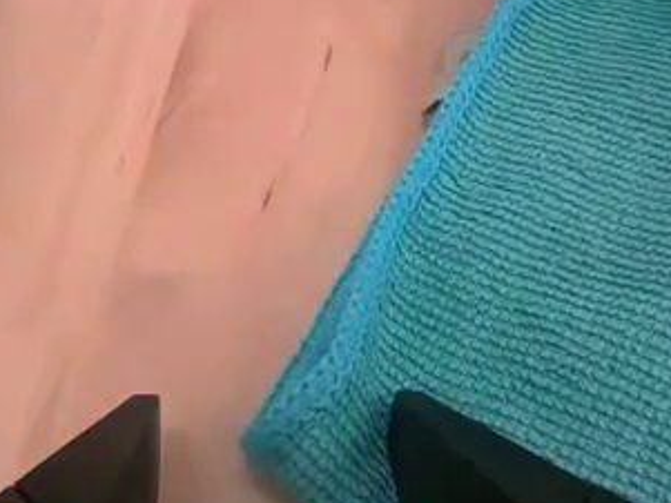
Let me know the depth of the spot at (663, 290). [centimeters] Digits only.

12.3

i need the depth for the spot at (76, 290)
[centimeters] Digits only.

12.7

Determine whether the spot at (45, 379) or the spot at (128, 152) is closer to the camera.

spot at (45, 379)

